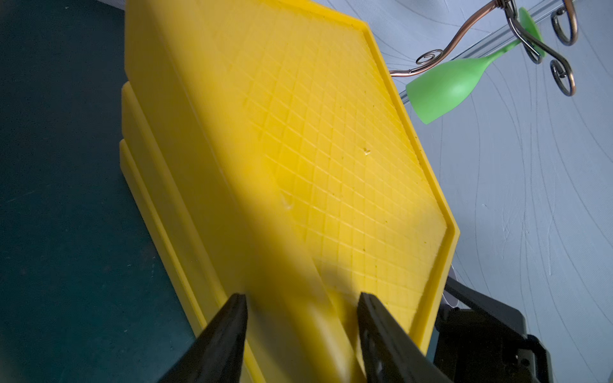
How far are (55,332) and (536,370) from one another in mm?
362

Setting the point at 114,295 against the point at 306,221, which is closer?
the point at 306,221

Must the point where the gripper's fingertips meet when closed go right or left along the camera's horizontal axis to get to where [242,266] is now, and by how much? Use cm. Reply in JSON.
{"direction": "left", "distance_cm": 2.5}

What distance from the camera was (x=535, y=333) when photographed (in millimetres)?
555

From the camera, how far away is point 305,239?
0.10 meters

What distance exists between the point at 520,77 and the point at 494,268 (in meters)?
0.48

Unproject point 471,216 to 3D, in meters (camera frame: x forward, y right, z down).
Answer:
(0.634, 0.497, 0.087)

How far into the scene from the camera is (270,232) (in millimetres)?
75

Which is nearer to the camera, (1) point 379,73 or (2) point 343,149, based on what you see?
(2) point 343,149

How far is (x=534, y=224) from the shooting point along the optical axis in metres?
0.54

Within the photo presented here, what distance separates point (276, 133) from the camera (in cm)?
10.0

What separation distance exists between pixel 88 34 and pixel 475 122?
82.0 centimetres

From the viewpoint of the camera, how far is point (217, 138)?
77mm

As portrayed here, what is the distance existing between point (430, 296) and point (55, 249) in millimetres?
302

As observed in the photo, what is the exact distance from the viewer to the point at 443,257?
0.17 meters

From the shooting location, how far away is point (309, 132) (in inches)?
4.49

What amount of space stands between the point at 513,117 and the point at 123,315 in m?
0.84

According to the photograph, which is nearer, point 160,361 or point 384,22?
point 160,361

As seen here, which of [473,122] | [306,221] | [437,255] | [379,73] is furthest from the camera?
[473,122]

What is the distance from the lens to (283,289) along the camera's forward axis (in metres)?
0.07

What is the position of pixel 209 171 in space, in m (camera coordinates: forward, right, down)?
(0.085, -0.037, -0.005)

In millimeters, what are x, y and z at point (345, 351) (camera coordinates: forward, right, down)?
(75, 15, 55)

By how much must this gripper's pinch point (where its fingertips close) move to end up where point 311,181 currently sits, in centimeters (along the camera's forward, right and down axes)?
(1.0, 0.4, -5.3)

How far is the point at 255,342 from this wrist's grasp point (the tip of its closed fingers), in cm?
2.7

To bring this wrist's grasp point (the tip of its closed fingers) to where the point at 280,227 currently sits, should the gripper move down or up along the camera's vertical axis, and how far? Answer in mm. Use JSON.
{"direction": "up", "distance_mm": 37}

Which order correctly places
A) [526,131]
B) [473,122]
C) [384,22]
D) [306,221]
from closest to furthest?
1. [306,221]
2. [384,22]
3. [526,131]
4. [473,122]

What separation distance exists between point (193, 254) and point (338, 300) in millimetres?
82
